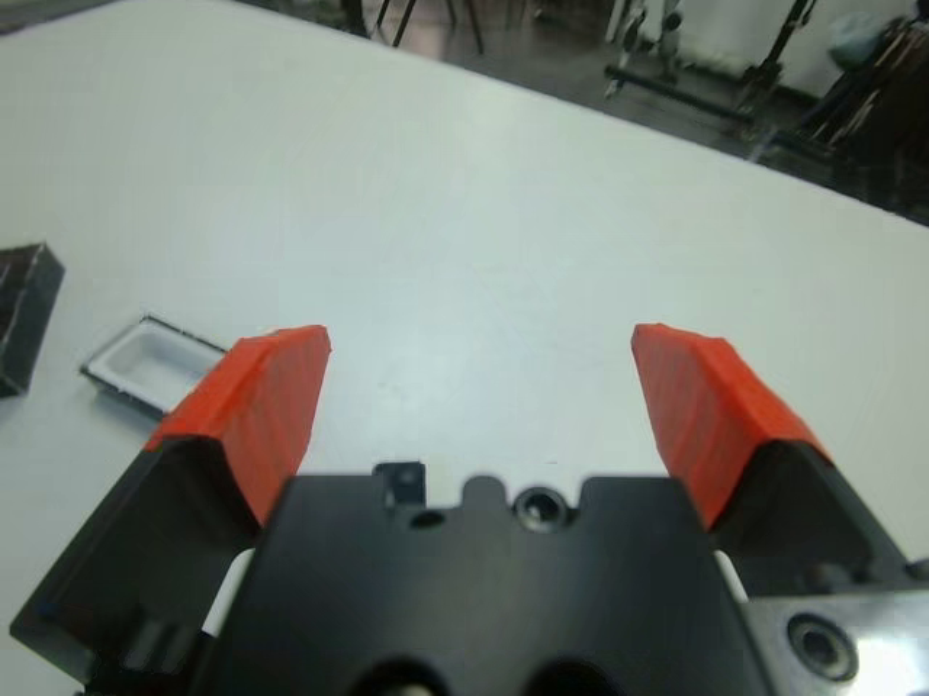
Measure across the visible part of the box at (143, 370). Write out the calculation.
Actual size ≈ 4.8 cm
Edges: (119, 396), (182, 330)
Size in pixels = √((182 − 119)² + (396 − 330)²) = 91 px
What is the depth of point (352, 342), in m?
0.290
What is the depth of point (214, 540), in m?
0.076
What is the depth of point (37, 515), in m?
0.204
